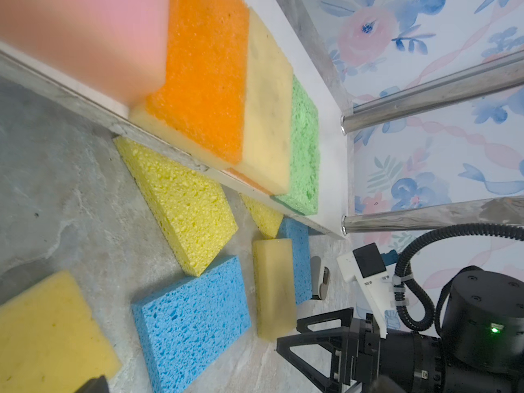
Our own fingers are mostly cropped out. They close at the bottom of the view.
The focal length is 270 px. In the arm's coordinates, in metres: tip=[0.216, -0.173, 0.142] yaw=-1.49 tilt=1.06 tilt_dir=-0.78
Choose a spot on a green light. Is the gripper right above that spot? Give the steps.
Green light: at (495, 330)
Spot straight below the gripper: (90, 343)
Error right in the image ~ 0.208 m
Error up in the image ~ -0.004 m
Image right, in the arm's axes = (cos(yaw), sin(yaw)) = (cos(-1.49), sin(-1.49)) = (0.081, -0.997)
Image up, in the arm's axes = (-sin(yaw), cos(yaw)) = (0.997, 0.081)
Move = error right * image right + error up * image up = 0.208 * (0.081, -0.997) + (-0.004) * (0.997, 0.081) = (0.013, -0.208) m
Goal = tip + move = (0.216, -0.173) + (0.013, -0.208) = (0.229, -0.381) m
Distance to move = sqrt(0.013**2 + (-0.208)**2) = 0.208 m
Lined up (within 0.02 m)? 0.208 >= 0.02, so no
